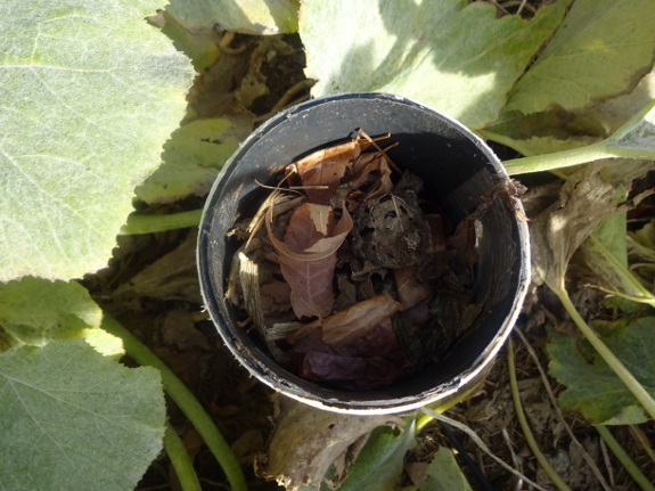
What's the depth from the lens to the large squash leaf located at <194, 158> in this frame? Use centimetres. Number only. 58.1
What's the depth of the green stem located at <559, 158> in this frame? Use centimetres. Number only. 50.0
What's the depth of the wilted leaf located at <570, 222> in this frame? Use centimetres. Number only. 55.7
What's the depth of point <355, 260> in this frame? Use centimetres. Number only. 52.8
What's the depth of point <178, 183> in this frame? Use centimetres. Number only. 56.8
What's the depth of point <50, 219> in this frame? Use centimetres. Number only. 47.8
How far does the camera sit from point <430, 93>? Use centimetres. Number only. 55.1
